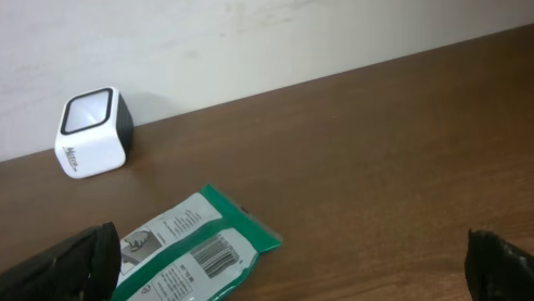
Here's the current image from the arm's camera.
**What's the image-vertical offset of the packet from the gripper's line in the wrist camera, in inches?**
down: 6.6

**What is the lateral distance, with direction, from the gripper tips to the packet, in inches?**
left: 3.3

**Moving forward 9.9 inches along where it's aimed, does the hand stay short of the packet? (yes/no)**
No.

